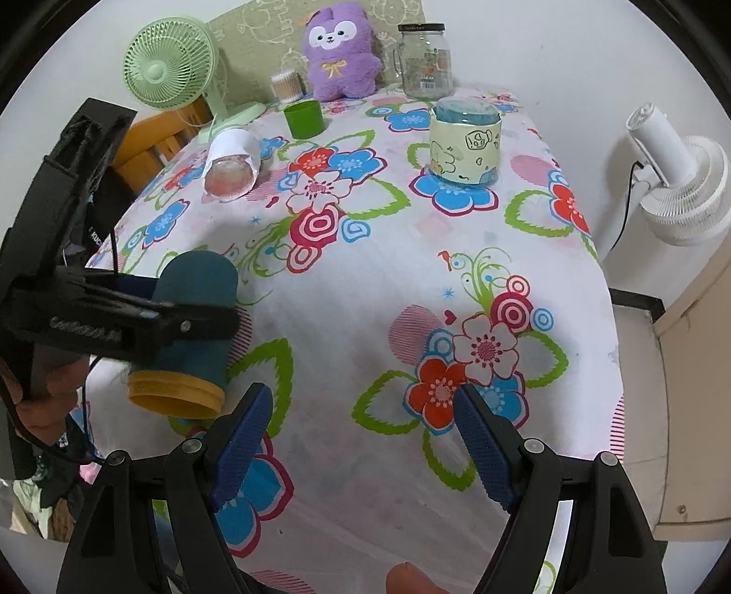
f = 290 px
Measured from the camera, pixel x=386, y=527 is 4.3 inches away.
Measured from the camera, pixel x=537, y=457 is 2.5 inches away.
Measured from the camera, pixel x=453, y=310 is 6.7 inches away.
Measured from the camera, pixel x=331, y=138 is 13.2 inches away.
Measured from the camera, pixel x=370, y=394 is 5.9 inches away.
